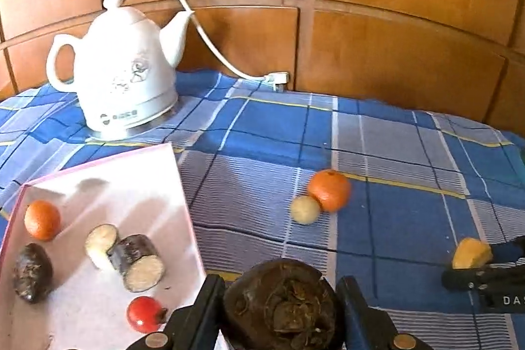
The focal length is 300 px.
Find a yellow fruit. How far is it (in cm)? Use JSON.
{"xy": [304, 209], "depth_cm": 26.3}
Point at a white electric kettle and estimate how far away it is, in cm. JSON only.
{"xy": [126, 60], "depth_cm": 31.2}
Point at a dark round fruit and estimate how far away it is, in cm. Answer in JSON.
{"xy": [282, 320], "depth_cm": 9.4}
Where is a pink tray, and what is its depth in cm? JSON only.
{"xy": [134, 191], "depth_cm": 28.8}
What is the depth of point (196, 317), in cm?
8.6
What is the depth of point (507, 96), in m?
0.44
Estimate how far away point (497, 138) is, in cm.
42.3
